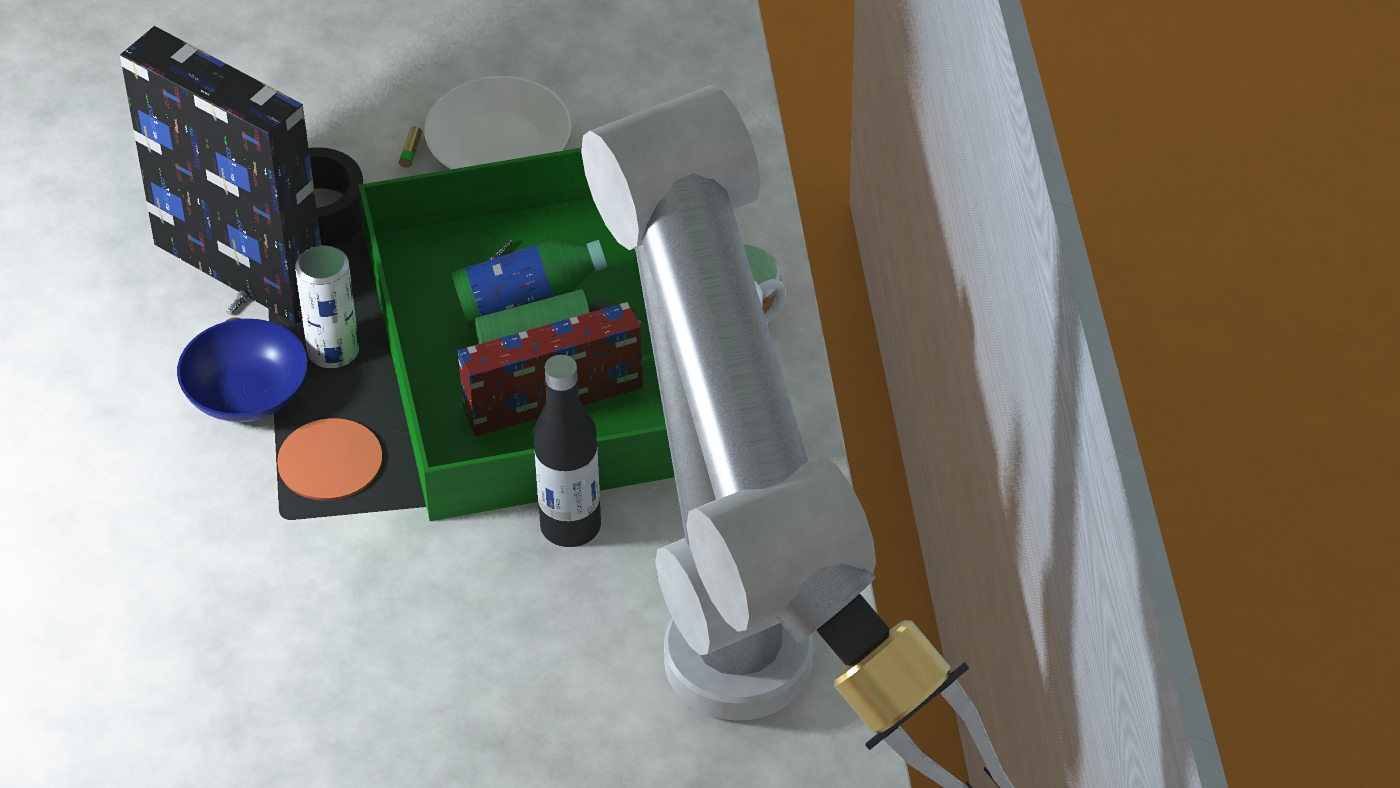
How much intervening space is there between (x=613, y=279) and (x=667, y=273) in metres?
0.76

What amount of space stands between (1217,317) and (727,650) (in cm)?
140.6

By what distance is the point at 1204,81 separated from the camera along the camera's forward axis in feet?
16.04

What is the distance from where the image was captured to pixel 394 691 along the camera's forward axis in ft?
11.34

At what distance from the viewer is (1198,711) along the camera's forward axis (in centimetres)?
285.8

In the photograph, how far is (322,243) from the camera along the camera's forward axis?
3.83 metres

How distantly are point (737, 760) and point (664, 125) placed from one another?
2.145 ft

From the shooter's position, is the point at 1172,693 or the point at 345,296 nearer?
the point at 1172,693

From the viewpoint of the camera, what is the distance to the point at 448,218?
3.85m

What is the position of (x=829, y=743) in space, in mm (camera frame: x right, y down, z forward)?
(121, 326, 3409)

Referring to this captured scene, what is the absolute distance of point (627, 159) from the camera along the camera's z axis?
3055 mm

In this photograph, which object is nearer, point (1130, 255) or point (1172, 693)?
point (1172, 693)

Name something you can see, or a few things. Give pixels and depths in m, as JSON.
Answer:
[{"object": "bowl", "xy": [242, 369], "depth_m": 3.720}]

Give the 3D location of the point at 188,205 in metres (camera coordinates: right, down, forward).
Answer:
(-0.524, -0.193, 3.745)

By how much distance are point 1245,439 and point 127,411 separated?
1.47 metres

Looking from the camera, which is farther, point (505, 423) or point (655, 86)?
point (655, 86)

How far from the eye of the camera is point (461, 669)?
3.47 metres

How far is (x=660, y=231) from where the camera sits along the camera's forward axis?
10.026ft
